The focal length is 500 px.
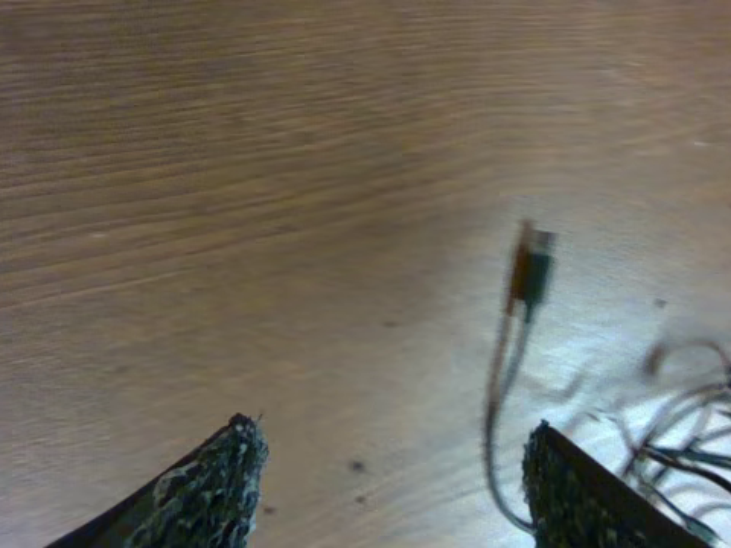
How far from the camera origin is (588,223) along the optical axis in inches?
10.42

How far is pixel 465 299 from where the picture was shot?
250 millimetres

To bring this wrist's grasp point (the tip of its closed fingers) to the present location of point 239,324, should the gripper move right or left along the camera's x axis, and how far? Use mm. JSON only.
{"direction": "left", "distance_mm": 61}

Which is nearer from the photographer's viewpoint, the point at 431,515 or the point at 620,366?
the point at 431,515

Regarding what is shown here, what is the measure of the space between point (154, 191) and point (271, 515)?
0.16m

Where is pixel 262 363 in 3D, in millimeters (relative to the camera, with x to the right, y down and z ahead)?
(-46, 40, 226)

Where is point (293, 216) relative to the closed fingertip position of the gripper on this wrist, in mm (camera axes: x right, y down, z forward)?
(-38, -59, 125)

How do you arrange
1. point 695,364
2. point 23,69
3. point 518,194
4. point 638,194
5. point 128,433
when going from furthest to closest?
point 695,364 > point 638,194 > point 518,194 > point 128,433 > point 23,69

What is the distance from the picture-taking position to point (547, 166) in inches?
9.91

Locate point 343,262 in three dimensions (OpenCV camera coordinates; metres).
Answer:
(-0.010, -0.005, 0.230)

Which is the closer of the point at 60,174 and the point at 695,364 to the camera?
the point at 60,174

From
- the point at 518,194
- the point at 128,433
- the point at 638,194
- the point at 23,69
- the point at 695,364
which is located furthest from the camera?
the point at 695,364

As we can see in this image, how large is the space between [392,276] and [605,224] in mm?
129

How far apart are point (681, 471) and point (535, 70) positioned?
28.0cm

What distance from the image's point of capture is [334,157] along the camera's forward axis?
22.1 centimetres

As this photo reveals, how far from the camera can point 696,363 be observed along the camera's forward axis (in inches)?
12.06

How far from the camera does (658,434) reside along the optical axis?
0.31 metres

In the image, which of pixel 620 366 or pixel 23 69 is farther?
pixel 620 366

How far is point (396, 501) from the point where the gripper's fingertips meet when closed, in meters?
0.18

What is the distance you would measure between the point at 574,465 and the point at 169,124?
190 millimetres

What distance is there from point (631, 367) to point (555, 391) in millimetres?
56

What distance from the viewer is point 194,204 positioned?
0.684 ft

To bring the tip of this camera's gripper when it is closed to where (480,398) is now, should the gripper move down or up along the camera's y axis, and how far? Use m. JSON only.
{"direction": "down", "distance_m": 0.033}

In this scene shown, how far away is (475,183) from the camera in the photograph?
0.24 m

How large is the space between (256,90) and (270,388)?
0.426 feet

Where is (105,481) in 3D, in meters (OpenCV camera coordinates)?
(-0.109, 0.088, 0.216)

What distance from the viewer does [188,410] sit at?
22.1cm
